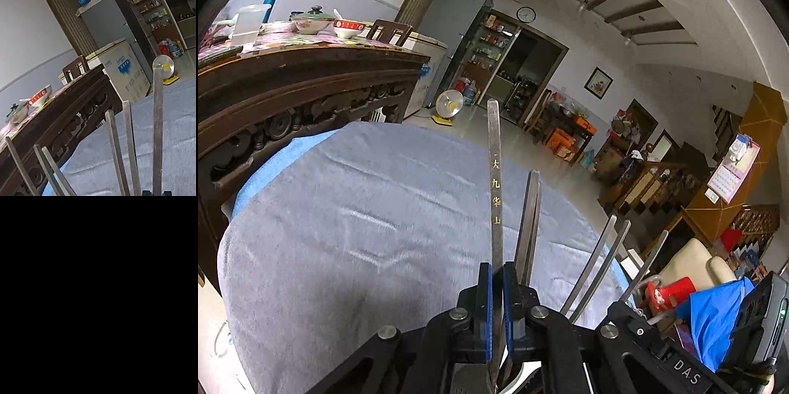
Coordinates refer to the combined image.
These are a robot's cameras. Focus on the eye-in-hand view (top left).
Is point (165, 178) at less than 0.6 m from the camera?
Yes
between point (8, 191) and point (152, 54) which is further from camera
point (152, 54)
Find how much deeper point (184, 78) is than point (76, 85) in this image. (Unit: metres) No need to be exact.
1.7
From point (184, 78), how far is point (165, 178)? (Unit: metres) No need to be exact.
2.6
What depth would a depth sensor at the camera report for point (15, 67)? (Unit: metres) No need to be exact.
1.9
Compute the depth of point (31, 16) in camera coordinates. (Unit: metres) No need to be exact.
2.2
